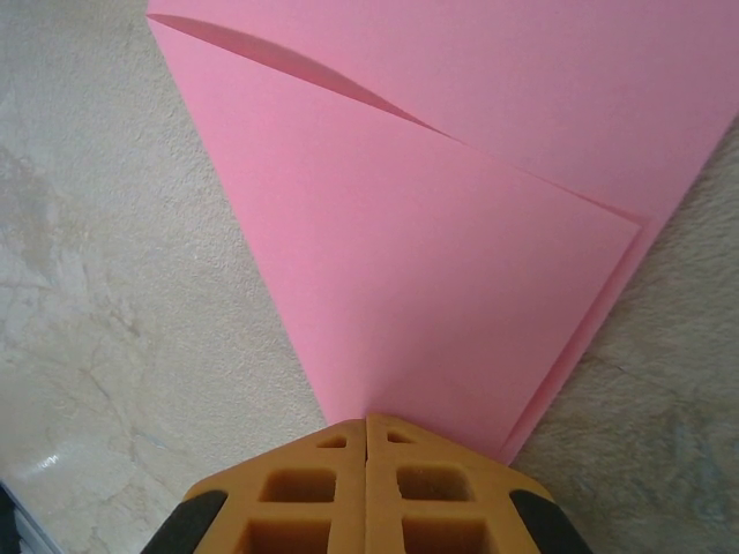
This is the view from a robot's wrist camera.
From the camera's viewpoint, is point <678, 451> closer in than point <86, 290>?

yes

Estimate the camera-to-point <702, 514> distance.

64 millimeters

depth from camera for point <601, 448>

69 millimeters

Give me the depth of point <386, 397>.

89 millimeters

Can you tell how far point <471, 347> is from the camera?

75 millimeters

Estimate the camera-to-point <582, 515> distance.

74 millimeters

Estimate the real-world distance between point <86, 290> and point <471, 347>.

131 millimeters

